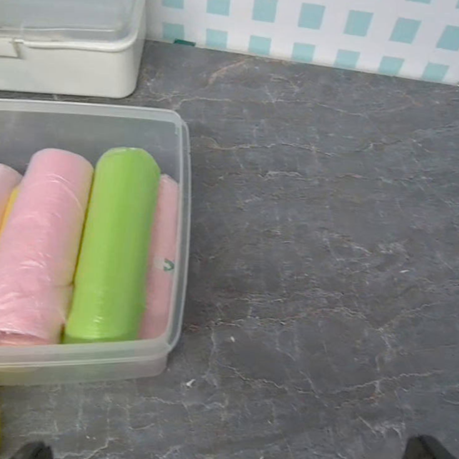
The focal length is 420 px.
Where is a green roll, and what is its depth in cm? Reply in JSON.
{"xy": [116, 243], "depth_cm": 29.4}
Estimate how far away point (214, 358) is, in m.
0.345
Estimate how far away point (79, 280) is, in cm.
28.2
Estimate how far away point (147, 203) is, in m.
0.321
